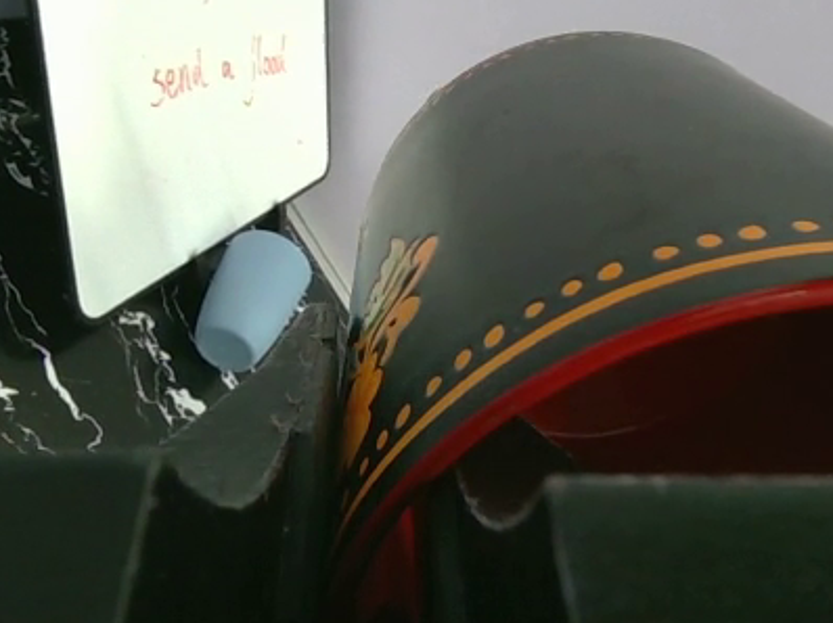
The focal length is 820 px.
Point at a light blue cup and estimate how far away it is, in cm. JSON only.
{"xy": [262, 277], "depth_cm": 66.5}
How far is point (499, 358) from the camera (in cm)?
8.3
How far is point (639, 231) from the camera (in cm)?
8.8
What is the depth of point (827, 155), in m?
0.100
